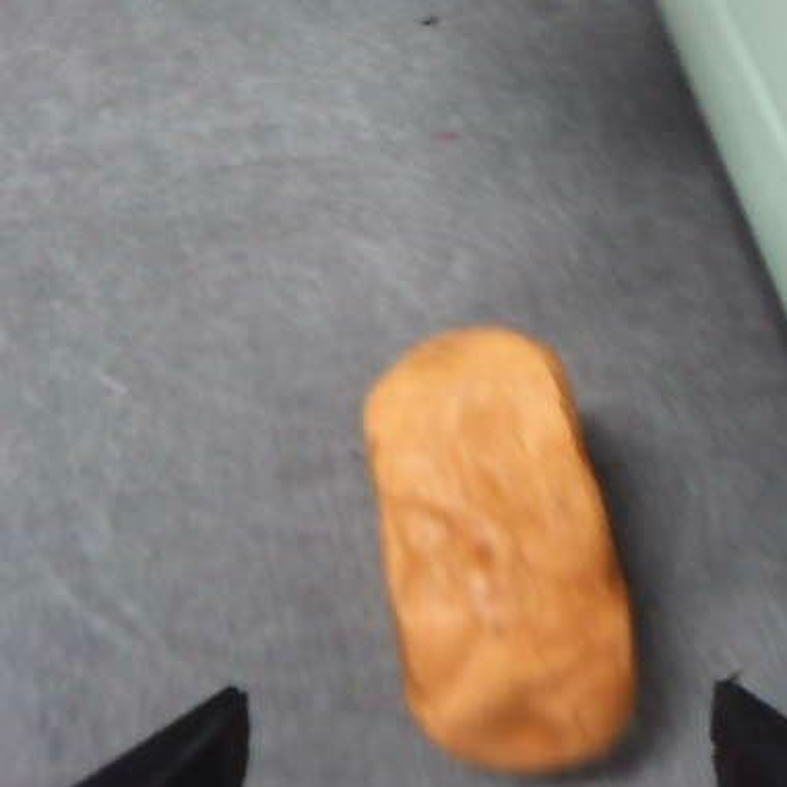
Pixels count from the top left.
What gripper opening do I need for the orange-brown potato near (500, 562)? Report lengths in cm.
4.5 centimeters

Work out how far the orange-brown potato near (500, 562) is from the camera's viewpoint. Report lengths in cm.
18.2 centimeters

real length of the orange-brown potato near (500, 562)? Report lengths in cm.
9.4 centimeters

